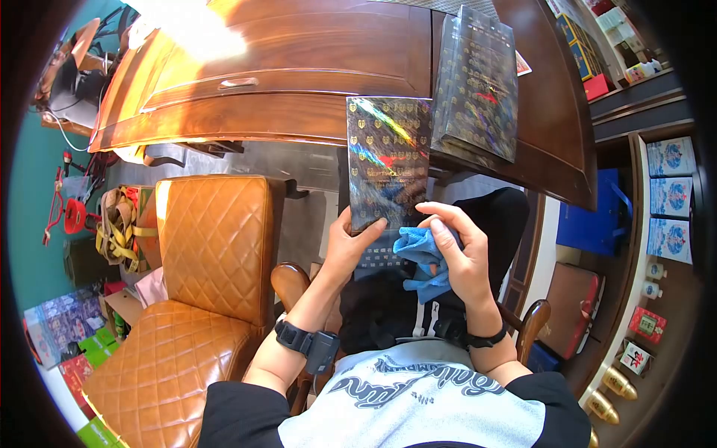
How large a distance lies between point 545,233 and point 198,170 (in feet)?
5.861

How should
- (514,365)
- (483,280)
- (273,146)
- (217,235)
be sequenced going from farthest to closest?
(273,146) > (217,235) > (514,365) > (483,280)

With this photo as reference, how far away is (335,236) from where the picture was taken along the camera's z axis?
0.335 meters

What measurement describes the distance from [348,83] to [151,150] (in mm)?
1446

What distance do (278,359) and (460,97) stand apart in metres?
0.438

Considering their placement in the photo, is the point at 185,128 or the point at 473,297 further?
the point at 185,128

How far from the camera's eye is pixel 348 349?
0.388 m

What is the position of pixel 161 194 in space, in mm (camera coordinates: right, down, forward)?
(-662, -99, 560)

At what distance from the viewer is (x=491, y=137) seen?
237 mm

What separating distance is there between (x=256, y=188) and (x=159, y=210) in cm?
42.0

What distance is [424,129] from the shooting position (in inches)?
9.96

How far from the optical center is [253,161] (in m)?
1.038

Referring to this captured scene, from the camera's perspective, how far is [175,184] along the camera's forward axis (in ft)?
1.845

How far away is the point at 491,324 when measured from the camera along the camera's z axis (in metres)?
0.243

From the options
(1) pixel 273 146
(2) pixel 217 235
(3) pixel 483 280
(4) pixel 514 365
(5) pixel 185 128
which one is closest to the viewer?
(3) pixel 483 280

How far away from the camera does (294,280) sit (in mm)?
373

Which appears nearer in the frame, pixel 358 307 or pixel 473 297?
pixel 473 297

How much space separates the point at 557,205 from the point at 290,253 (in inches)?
51.73

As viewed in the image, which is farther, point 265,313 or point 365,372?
point 265,313

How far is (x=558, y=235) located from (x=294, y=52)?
124.1 cm

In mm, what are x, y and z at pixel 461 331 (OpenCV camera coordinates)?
(158, 164, 296)

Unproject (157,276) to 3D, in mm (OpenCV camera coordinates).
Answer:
(-830, 214, 662)

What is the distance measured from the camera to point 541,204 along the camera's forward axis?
832mm
